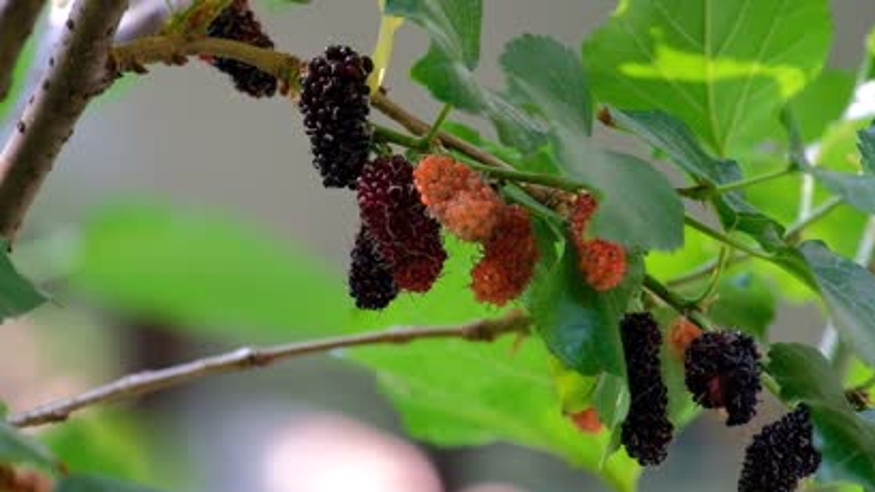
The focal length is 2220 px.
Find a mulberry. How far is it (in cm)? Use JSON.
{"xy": [645, 392], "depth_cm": 37.5}
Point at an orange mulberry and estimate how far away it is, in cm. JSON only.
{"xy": [505, 259], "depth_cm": 36.6}
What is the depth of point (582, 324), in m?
0.364
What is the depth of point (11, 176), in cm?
38.9
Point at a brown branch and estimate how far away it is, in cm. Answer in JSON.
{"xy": [253, 362], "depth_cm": 48.2}
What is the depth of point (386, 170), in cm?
36.0
